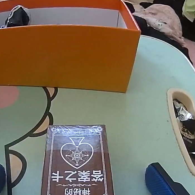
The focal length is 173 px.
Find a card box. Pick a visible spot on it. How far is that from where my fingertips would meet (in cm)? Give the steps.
Where the fingertips would meet: at (75, 164), depth ≈ 12.9 cm
Card box: at (78, 172), depth ≈ 9.2 cm
Ahead = object depth − fingertip depth = 9.2 − 12.9 = -3.7 cm
Right of the fingertips ≈ 0.1 cm
Down from the fingertips ≈ -0.6 cm
Total distance = √(ahead² + right² + down²) = √((-3.7)² + 0.1² + (-0.6)²) = 3.7 cm
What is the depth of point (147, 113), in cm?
14.9
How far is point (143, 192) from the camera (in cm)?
10.3
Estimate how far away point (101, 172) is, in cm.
9.1
